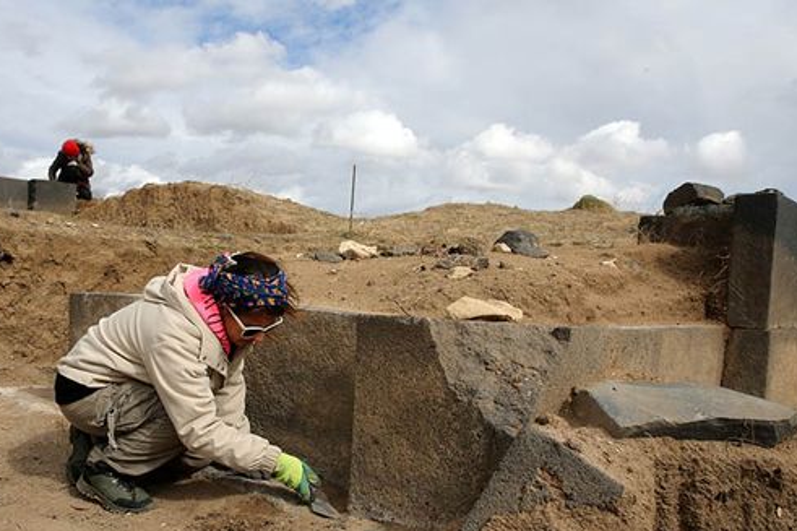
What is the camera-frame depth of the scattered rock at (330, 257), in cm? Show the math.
Opposite edges: (311, 255), (343, 259)
Actual span across the view ≈ 19.6 cm
Span in the image = √((343 - 311)² + (259 - 255)²) = 32 px
Focal length ≈ 760 px
Depth = focal length · actual span / span in the image = 760 · 19.6 / 32 = 465.5 cm
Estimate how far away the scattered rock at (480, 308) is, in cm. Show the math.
Opposite edges: (445, 309), (523, 311)
Actual span across the view ≈ 31.5 cm
Span in the image = √((523 - 445)² + (311 - 309)²) = 78 px
Depth = focal length · actual span / span in the image = 760 · 31.5 / 78 = 306.9 cm
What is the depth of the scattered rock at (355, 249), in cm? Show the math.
Opposite edges: (337, 248), (378, 252)
Actual span across the view ≈ 25.6 cm
Span in the image = √((378 - 337)² + (252 - 248)²) = 41 px
Depth = focal length · actual span / span in the image = 760 · 25.6 / 41 = 474.5 cm
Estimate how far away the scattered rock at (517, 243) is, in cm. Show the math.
Opposite edges: (495, 241), (547, 254)
Actual span across the view ≈ 31.4 cm
Span in the image = √((547 - 495)² + (254 - 241)²) = 54 px
Depth = focal length · actual span / span in the image = 760 · 31.4 / 54 = 441.9 cm
